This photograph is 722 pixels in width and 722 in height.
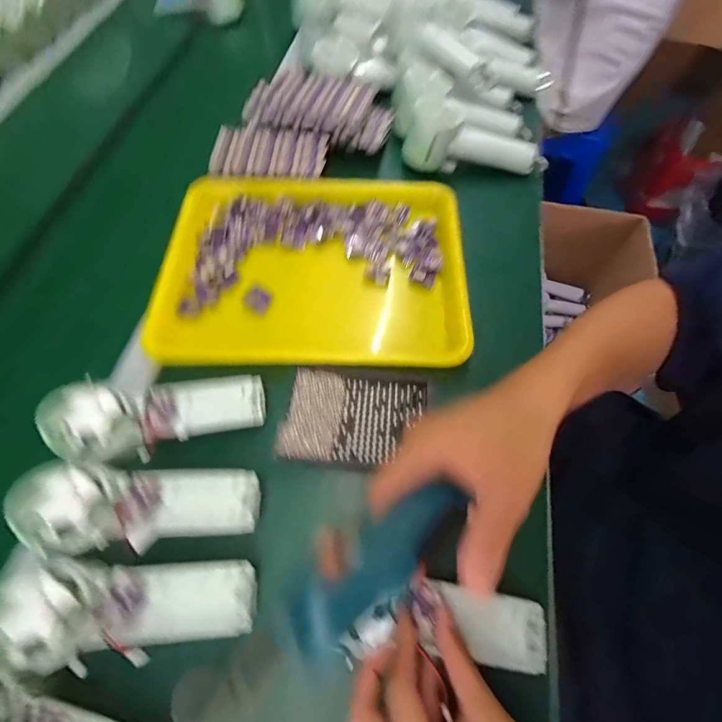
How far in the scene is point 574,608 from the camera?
416 mm

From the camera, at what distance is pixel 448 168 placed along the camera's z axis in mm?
486

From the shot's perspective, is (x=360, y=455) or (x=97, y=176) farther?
(x=97, y=176)

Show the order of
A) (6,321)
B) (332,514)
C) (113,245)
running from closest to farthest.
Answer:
(332,514), (6,321), (113,245)

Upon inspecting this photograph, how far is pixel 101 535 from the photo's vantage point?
27.6cm

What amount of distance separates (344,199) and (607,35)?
77.9 centimetres

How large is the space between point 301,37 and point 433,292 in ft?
1.561

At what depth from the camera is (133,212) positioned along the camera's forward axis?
3.010 ft

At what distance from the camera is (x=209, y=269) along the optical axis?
392 millimetres

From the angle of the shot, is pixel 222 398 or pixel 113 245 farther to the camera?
pixel 113 245

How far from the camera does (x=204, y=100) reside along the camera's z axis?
31.58 inches

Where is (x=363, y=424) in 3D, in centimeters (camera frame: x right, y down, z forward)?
(0.2, 6.0, 33.0)

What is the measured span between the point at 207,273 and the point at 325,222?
0.521ft

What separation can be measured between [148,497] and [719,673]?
58.7 cm

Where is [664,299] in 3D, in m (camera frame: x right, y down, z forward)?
(0.252, -0.051, 0.290)

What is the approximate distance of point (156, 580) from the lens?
0.268 metres

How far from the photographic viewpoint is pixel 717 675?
360 millimetres

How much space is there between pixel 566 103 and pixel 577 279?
0.430 meters

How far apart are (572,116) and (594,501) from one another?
90.9cm

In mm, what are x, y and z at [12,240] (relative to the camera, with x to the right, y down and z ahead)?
(-807, -280, 810)

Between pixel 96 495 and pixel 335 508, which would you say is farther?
pixel 335 508

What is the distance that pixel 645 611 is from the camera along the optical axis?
401 millimetres

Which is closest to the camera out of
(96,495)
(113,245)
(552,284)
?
(96,495)
